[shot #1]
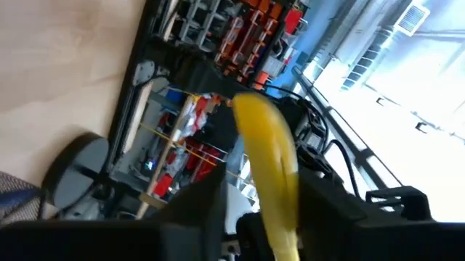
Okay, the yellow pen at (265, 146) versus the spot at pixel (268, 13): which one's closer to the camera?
the yellow pen at (265, 146)
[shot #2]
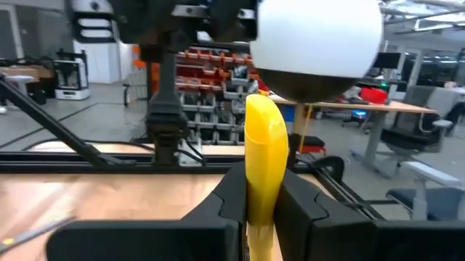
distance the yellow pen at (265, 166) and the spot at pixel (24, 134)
3.670 metres
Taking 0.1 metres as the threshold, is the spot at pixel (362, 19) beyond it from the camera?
yes
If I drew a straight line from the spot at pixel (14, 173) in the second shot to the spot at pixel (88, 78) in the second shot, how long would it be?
5.109 metres
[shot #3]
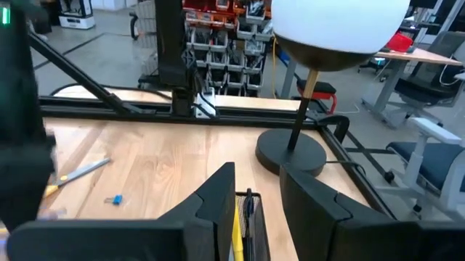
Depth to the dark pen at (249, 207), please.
0.276 metres
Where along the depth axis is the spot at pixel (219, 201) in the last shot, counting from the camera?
0.068 metres
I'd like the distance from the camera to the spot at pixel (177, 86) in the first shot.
0.479 metres
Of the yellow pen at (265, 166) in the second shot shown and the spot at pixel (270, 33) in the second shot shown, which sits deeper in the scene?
the spot at pixel (270, 33) in the second shot shown
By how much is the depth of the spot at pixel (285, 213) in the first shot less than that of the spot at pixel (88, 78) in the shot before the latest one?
4.673 metres
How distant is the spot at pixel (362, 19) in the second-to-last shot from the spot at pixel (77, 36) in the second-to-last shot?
0.331 metres
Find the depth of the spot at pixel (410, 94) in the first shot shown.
2.609 metres
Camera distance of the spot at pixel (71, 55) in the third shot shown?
3.108 metres
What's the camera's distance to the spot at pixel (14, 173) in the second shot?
0.480 metres
